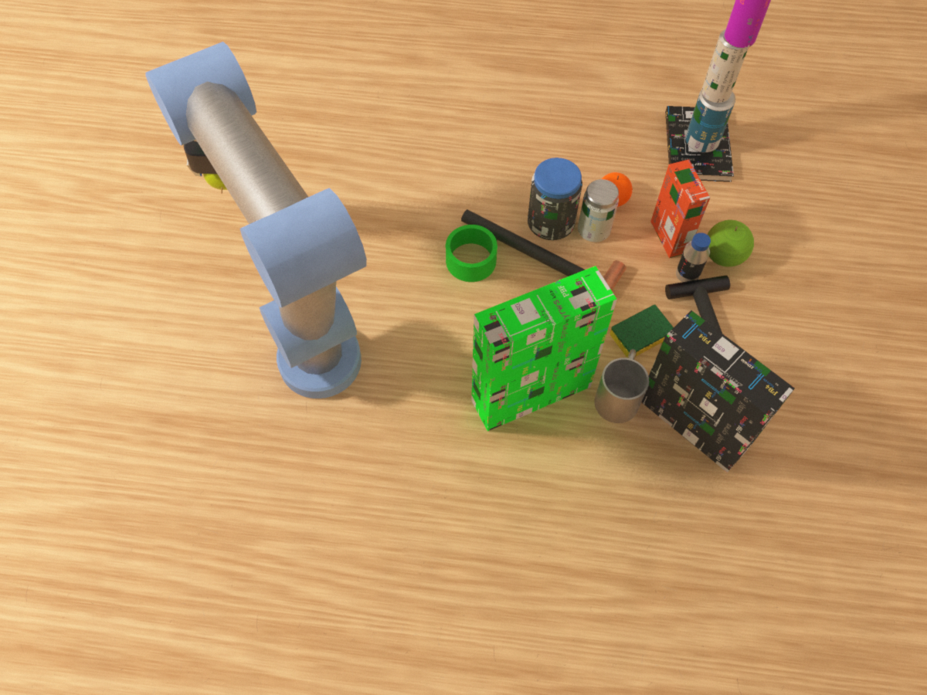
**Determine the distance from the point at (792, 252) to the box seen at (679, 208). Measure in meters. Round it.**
0.3

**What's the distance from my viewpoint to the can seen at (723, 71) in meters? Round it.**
1.5

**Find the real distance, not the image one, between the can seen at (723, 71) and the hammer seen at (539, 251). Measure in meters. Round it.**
0.4

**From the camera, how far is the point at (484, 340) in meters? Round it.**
1.2

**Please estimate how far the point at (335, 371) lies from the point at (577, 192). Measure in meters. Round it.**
0.5

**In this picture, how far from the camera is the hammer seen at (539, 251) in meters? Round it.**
1.6

